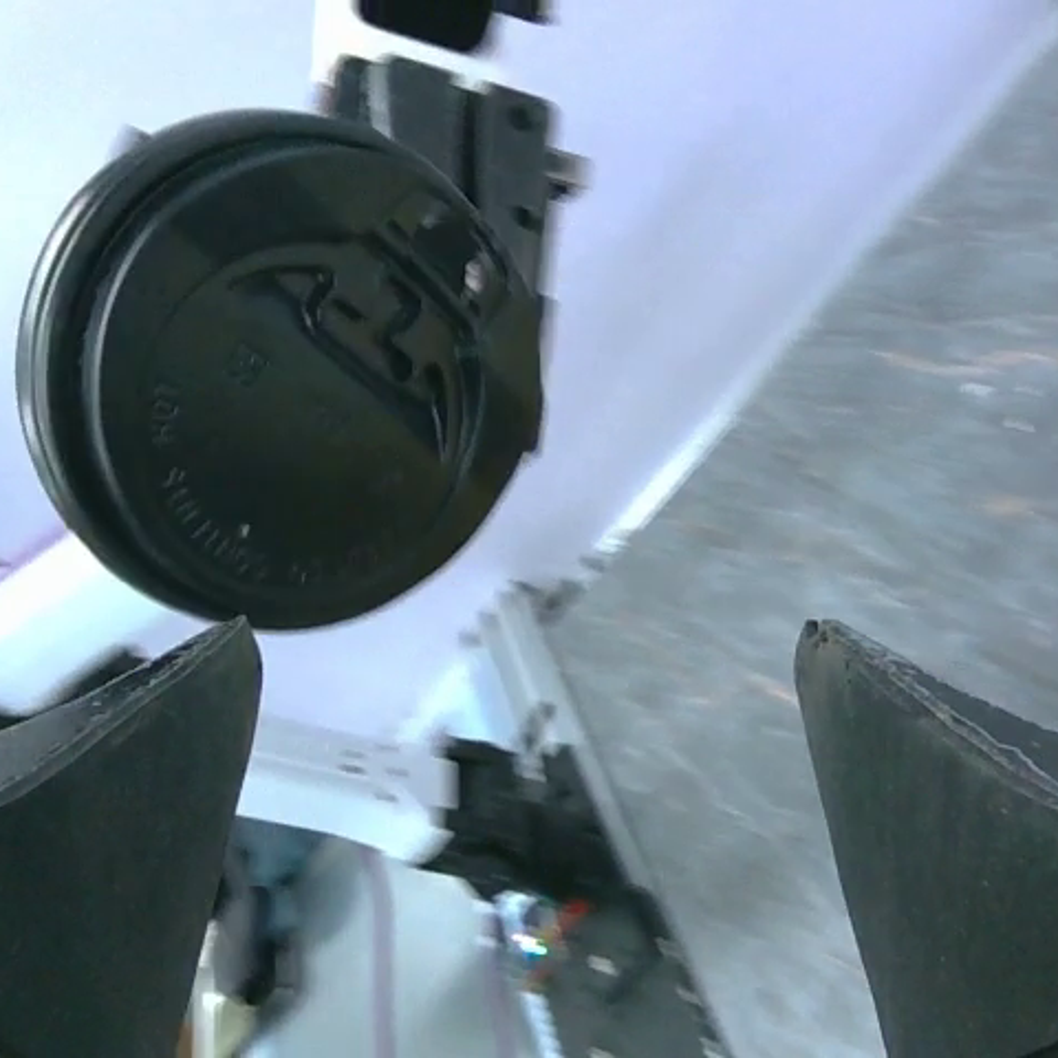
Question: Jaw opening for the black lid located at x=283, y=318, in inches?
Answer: Around 3.4 inches across.

